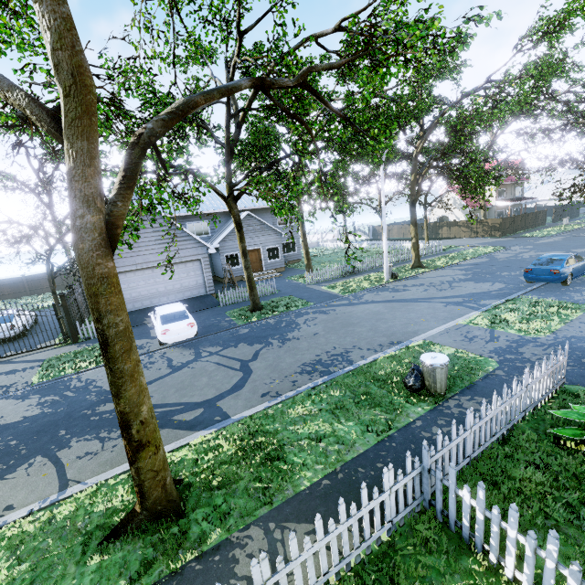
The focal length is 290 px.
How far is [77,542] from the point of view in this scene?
4902 millimetres

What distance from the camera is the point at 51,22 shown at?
3.53 meters

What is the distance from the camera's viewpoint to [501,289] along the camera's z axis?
51.1 feet

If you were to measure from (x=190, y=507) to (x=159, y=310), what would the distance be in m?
10.2

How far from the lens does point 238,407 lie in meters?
8.20

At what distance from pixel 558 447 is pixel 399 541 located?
12.0ft

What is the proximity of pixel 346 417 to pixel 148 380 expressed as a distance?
7169 mm

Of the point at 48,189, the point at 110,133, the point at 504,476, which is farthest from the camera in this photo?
the point at 48,189

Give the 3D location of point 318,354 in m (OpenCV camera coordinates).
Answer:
(0.96, 2.27, 10.75)

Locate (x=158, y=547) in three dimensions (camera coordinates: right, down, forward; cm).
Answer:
(-212, 405, 463)

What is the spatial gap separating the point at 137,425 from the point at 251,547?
2.56 meters

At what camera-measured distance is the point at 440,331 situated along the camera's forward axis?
37.5 feet

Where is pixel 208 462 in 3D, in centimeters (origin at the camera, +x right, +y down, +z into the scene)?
(-180, 366, 631)

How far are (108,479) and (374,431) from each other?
5.81 meters

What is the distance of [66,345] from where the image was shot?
14883mm

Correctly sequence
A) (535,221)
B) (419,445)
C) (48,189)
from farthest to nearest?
(535,221) → (48,189) → (419,445)

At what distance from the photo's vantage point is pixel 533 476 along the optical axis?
192 inches

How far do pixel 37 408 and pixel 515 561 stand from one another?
12.5m

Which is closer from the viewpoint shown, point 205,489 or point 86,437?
point 205,489

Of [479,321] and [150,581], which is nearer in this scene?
[150,581]

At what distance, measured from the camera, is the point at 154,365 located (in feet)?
37.9

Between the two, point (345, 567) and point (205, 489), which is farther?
point (205, 489)

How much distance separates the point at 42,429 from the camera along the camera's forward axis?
325 inches
